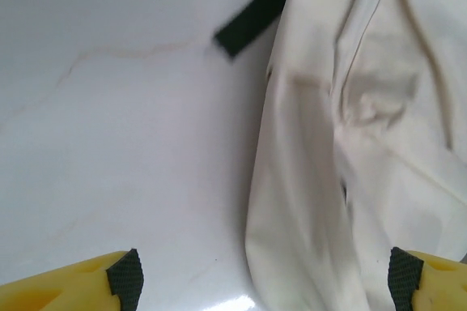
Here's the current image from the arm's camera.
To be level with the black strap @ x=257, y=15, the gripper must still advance 0.219 meters.
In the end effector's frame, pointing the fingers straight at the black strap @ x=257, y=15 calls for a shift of 0.006 meters to the left and 0.052 meters up.
